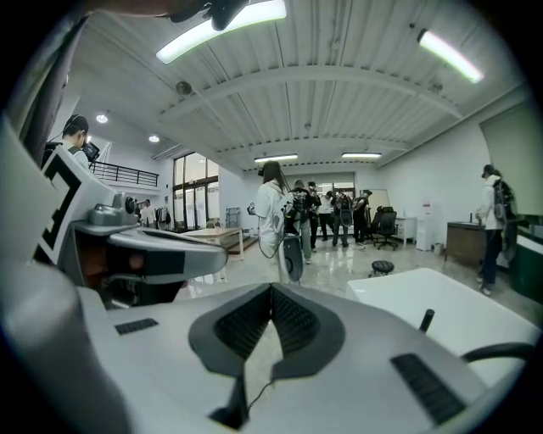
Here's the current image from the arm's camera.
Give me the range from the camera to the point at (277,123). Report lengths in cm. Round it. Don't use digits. Two hundred twenty-five centimetres
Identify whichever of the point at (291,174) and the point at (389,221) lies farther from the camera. The point at (291,174)
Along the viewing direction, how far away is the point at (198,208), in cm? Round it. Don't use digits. Five hundred sixty-five centimetres
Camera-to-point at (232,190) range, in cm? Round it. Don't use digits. Five hundred two centimetres
